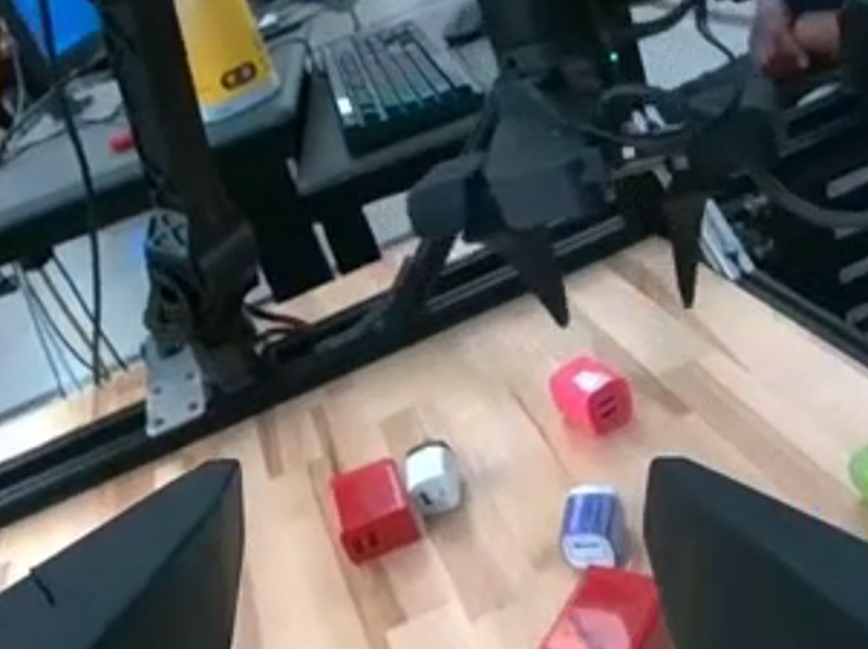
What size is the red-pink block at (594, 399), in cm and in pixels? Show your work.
Actual size ≈ 4.6 cm
Edges: (576, 363), (610, 430)
Size in pixels = sqrt((610 - 576)^2 + (430 - 363)^2) = 75 px
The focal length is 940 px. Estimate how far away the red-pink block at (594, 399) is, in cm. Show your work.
Distance from the camera = focal length * actual size / size in pixels = 940 * 4.6 / 75 = 57.7 cm
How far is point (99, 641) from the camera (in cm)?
6.4
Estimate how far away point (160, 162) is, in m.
0.645
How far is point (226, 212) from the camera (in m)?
0.701
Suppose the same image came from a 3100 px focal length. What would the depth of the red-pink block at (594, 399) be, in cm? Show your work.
Distance from the camera = focal length * actual size / size in pixels = 3100 * 4.6 / 75 = 190.1 cm
